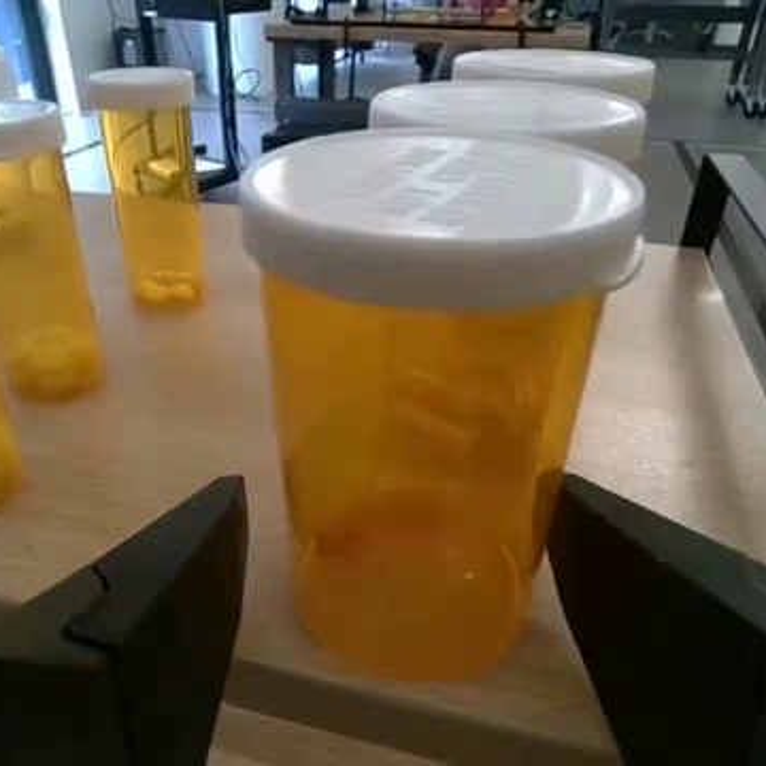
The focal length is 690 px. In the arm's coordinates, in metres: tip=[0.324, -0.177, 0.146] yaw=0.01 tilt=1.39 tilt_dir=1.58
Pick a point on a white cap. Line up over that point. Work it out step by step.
White cap: at (415, 220)
Going straight down, the gripper lands at: (407, 501)
Error right in the picture: about -0.001 m
Error up in the picture: about -0.022 m, ignoring height (the point only appears above the landing spot because of the viewpoint)
Picture right, in the arm's axes = (cos(yaw), sin(yaw)) = (cos(0.01), sin(0.01)) = (1.000, 0.010)
Picture up, in the arm's axes = (-sin(yaw), cos(yaw)) = (-0.010, 1.000)
Move = error right * picture right + error up * picture up = -0.001 * (1.000, 0.010) + (-0.022) * (-0.010, 1.000) = (-0.001, -0.022) m
Target = tip + move = (0.324, -0.177) + (-0.001, -0.022) = (0.323, -0.199) m
Distance to move = sqrt((-0.001)^2 + (-0.022)^2) = 0.022 m
Lined up before moving (within 0.02 m)? 0.022 >= 0.02, so no
